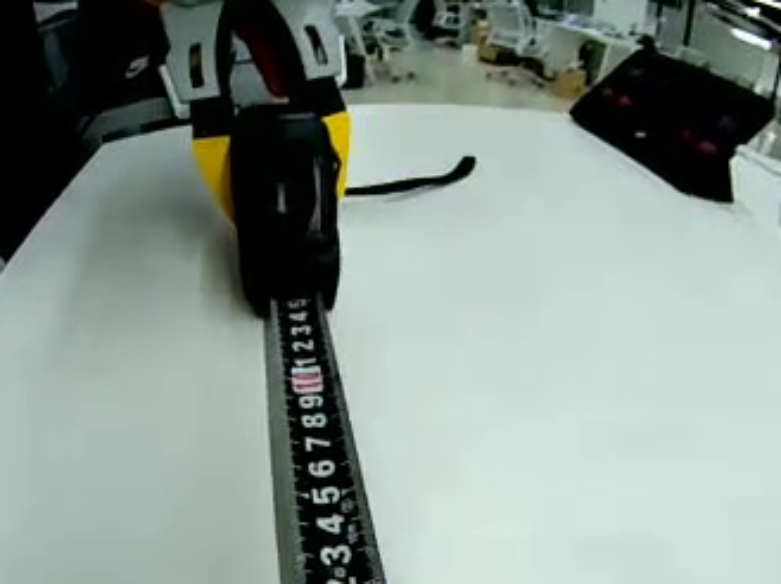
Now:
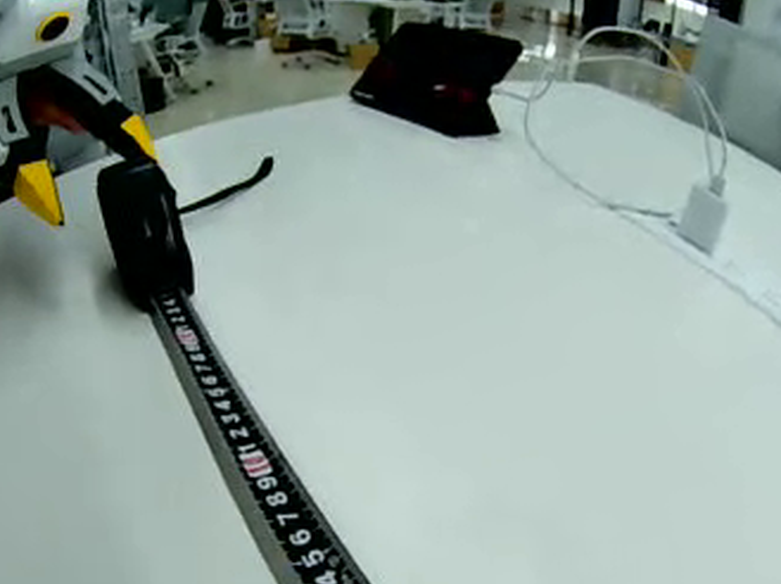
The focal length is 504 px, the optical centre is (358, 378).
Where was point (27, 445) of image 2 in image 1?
[46, 453]
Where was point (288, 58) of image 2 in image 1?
[493, 69]
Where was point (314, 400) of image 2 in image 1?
[463, 538]
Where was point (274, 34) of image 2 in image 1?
[483, 42]
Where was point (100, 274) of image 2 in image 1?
[224, 243]
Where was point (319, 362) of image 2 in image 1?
[486, 473]
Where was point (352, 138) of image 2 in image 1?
[570, 162]
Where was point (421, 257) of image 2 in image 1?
[647, 344]
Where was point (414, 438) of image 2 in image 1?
out of view
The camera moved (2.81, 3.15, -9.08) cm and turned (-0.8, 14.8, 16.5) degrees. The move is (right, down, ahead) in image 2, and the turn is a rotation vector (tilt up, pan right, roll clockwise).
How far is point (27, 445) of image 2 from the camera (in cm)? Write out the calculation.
Match in image 1: (46, 453)
Lens distortion: too large to triangulate
Depth ≈ 22.6 cm
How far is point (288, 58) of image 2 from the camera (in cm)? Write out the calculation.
Match in image 1: (493, 69)
Lens distortion: too large to triangulate
Depth ≈ 391.5 cm
